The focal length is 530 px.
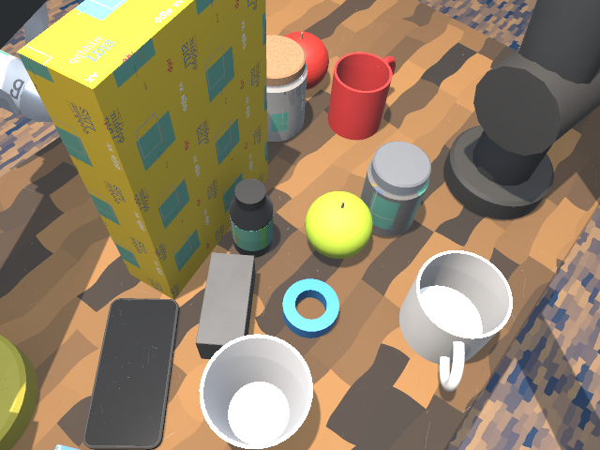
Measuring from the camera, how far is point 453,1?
2.257 meters

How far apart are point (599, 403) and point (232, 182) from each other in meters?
1.301

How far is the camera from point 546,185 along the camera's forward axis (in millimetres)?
600

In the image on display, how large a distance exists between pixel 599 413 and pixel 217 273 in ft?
4.218

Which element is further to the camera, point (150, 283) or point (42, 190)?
point (42, 190)

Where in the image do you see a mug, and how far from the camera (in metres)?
(457, 307), 0.549 metres

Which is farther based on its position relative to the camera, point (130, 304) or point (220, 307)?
point (130, 304)

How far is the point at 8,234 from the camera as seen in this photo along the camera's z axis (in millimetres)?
575

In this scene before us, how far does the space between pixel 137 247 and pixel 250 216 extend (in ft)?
0.359

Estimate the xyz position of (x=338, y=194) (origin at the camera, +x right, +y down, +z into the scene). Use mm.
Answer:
(40, -32, 547)

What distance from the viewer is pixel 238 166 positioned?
534mm

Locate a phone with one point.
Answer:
(133, 375)

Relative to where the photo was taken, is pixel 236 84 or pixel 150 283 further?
pixel 150 283

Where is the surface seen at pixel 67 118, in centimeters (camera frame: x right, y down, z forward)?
(-15.1, -6.9, 34.2)

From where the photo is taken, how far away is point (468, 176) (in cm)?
60.2

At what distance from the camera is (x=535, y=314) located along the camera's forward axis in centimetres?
150.3

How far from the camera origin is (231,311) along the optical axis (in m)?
0.491

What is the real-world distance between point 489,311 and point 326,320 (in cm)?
16.2

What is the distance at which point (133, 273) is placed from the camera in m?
0.545
